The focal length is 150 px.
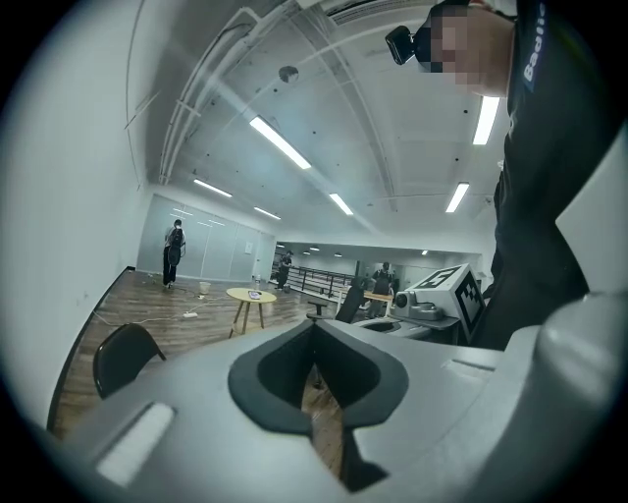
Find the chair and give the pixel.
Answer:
(124, 357)

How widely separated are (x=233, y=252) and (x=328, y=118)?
5128mm

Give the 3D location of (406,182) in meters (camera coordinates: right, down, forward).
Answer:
(2.110, -1.456, 2.844)

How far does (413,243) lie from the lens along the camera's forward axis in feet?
12.369

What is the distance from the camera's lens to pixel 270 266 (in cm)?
611.6

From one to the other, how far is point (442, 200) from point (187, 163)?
7.147 meters

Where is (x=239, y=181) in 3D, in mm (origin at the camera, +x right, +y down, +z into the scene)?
(-2432, -2215, 4457)

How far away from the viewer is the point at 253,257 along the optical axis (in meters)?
5.889

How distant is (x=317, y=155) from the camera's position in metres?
2.887

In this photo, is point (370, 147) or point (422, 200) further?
point (422, 200)

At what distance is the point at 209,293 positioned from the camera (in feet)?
10.406

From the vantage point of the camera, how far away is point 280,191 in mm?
4743

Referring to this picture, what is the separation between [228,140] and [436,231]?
581.0cm

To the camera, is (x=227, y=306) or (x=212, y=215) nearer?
(x=227, y=306)

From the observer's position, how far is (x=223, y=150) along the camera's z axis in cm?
301.6

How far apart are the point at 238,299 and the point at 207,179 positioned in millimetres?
4808

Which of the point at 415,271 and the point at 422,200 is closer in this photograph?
the point at 422,200

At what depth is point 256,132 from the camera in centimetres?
243.7
